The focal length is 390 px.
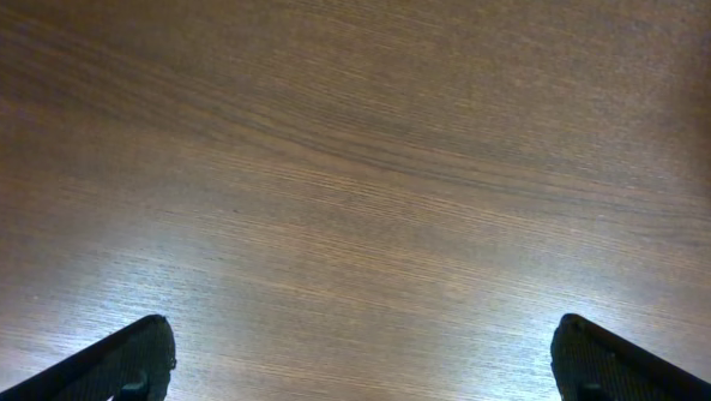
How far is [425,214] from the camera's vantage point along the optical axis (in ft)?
0.949

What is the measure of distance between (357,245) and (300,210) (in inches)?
1.98

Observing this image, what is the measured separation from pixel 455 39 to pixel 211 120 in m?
0.178

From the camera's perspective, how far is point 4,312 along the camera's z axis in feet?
1.029

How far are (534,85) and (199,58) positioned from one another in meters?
0.233

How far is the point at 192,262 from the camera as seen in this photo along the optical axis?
301mm

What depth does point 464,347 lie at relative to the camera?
1.028 feet

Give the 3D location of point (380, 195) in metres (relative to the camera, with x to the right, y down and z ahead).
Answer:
(0.019, -0.004, 0.286)

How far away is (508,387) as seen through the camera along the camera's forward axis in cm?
32.1

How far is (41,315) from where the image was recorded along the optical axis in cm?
31.3

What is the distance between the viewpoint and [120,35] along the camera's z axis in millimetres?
265

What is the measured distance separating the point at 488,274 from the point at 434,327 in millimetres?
60

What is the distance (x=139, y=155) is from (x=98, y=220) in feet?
0.199

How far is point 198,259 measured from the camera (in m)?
0.300

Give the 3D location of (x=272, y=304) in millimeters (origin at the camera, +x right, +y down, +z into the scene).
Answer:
(-64, 81, 308)

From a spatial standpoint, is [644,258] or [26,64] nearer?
[26,64]

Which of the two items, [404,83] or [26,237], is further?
[26,237]

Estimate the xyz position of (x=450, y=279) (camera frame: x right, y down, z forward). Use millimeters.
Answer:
(74, 61, 300)

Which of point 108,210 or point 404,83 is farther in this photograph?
point 108,210

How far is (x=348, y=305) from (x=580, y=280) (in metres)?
0.184

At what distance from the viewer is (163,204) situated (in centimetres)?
29.1
